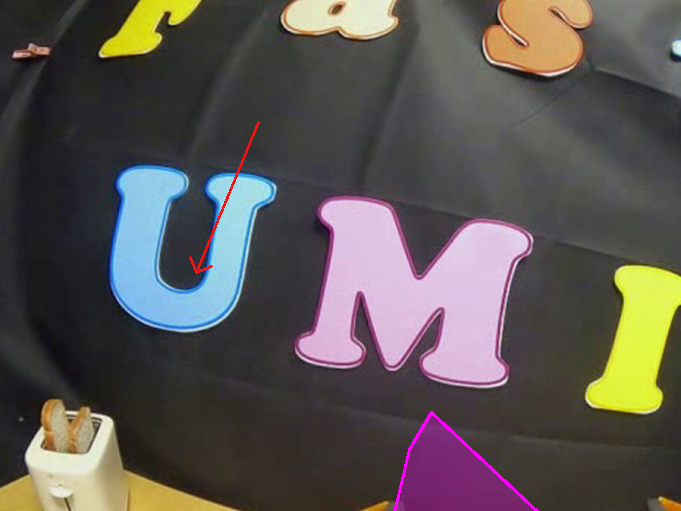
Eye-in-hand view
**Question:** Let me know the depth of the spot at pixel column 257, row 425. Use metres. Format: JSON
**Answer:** {"value_m": 0.789}

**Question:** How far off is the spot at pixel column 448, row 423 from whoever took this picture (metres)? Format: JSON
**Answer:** {"value_m": 0.733}

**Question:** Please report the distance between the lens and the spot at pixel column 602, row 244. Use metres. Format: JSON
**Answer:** {"value_m": 0.711}

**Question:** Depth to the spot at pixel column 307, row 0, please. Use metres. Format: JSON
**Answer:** {"value_m": 0.848}

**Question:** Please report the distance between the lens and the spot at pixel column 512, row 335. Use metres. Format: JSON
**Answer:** {"value_m": 0.728}

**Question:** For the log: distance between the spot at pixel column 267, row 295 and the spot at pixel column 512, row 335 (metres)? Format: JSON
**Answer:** {"value_m": 0.412}

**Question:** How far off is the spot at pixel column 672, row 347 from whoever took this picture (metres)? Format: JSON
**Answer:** {"value_m": 0.673}

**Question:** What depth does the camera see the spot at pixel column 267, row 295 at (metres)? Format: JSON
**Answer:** {"value_m": 0.802}

